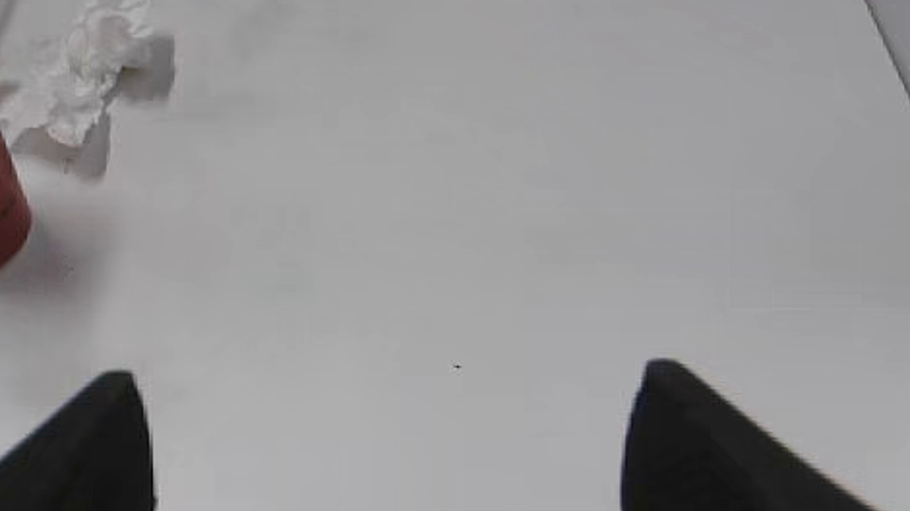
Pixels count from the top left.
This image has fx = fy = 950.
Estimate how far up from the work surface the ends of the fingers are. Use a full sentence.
The tool tip's height over the work surface is 8.1 inches.
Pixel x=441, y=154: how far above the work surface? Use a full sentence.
Measured up from the work surface, pixel x=441, y=154 is at 0.0 inches.
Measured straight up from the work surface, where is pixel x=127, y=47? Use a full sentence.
Measured up from the work surface, pixel x=127, y=47 is at 1.1 inches.
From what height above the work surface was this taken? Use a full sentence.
The camera is 12.4 inches above the work surface.
